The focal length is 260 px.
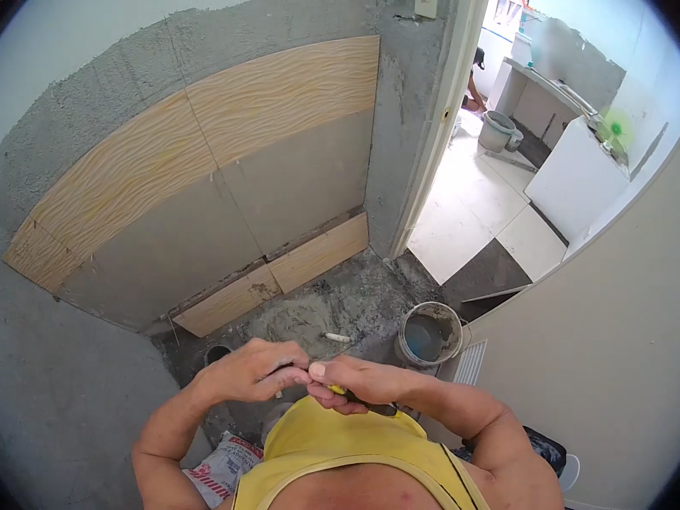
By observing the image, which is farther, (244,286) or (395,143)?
(244,286)

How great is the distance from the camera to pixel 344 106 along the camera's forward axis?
2.723ft

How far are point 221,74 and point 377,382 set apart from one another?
73.5cm

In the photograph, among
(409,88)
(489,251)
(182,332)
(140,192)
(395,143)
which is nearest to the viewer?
(140,192)

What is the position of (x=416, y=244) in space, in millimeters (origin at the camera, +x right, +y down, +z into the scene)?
(481, -64, 1584)

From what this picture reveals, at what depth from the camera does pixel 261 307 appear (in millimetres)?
1508

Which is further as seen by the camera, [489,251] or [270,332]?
[489,251]

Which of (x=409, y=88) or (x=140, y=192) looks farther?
(x=409, y=88)

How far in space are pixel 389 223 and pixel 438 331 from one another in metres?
0.699

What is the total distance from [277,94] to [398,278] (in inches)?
49.11

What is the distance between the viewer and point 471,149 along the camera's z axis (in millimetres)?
2155

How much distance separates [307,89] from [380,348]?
1.302m

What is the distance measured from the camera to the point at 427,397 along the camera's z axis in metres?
0.290

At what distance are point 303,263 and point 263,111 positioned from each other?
0.892m

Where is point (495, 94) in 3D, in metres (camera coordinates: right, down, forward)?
(2.025, -2.077, 2.458)

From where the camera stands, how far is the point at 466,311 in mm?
1450

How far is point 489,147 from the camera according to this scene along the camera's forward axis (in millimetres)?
2043

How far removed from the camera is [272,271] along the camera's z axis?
1365 mm

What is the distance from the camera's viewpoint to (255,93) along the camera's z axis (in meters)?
0.593

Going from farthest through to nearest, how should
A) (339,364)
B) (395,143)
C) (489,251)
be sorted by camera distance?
(489,251)
(395,143)
(339,364)

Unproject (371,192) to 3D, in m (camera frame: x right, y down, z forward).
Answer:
(0.163, -0.318, 1.299)

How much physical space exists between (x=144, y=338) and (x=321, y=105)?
154.4 centimetres

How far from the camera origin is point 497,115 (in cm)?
203.7
